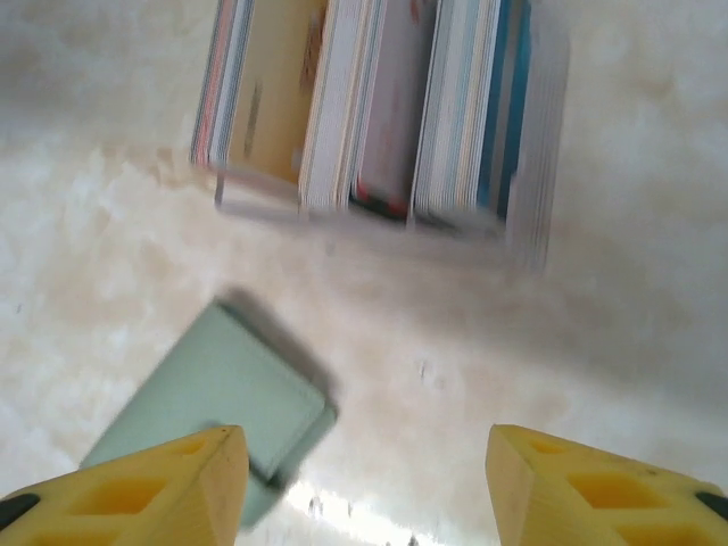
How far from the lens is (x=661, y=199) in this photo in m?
0.18

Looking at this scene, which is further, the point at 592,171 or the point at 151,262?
the point at 151,262

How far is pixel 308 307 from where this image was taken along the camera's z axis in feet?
0.69

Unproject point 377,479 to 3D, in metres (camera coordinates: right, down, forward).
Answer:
(0.006, 0.088, 0.194)

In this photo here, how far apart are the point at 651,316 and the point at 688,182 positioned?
2.23 inches

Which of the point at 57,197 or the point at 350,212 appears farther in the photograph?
the point at 57,197

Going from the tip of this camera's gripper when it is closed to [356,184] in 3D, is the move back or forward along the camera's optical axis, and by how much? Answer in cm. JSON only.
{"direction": "forward", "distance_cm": 4.6}

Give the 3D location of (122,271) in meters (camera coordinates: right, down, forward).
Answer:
(-0.128, -0.003, 0.234)

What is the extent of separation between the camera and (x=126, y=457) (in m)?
0.07

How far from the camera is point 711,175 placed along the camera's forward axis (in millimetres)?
177

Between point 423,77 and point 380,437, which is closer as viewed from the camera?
point 423,77

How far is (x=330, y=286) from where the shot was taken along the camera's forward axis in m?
0.21

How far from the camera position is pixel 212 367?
0.20m

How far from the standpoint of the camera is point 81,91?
0.25 metres

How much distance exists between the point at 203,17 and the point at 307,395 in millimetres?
207

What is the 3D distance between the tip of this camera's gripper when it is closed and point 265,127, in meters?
0.10

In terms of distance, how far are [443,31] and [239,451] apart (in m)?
0.14

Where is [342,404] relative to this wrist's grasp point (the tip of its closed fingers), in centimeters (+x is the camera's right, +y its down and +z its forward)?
(-1.0, 2.1, 10.8)

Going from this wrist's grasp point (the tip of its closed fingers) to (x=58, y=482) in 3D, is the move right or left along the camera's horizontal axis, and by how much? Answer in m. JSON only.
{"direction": "left", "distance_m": 0.047}

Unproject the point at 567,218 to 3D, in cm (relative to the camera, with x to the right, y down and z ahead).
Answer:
(8.6, -2.5, 18.8)

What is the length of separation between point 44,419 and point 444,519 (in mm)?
211

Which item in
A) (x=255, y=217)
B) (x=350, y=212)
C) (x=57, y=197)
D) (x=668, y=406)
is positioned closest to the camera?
(x=350, y=212)

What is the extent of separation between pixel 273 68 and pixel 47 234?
7.25 inches

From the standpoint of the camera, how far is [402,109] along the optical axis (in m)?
0.15

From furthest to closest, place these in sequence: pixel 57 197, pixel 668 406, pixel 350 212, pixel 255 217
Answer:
pixel 57 197
pixel 255 217
pixel 668 406
pixel 350 212

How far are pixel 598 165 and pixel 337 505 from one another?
0.18 m

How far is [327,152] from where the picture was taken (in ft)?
0.47
